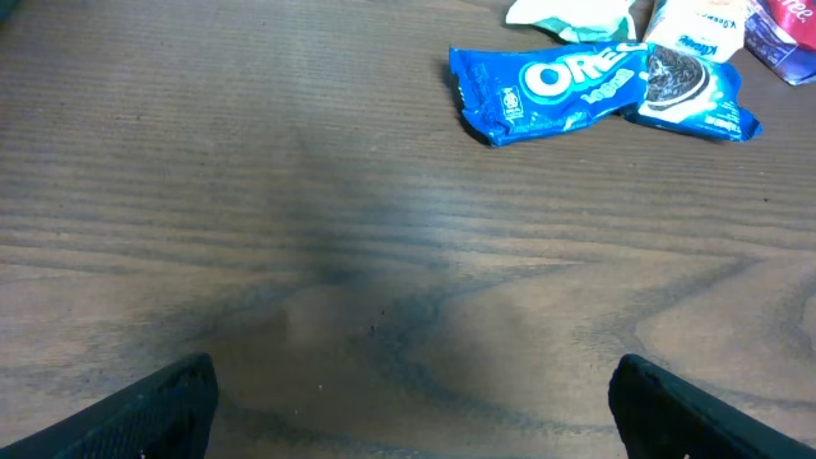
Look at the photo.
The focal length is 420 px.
Poking the blue pack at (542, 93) so it moves away from the image's vertical centre line: right or left side?
left
Suppose a haze effect is added that grows stronger toward the top of the picture; which of the packet at (588, 21) or the blue pack looks hazier?
the packet
Bucketing x into two bins where bin 0 is the right half, which does the packet at (588, 21) fall in, column 0 or column 1?
column 0
Suppose the image were accidentally flipped left-to-right. On which side of centre would the blue pack then be, right or left?
left
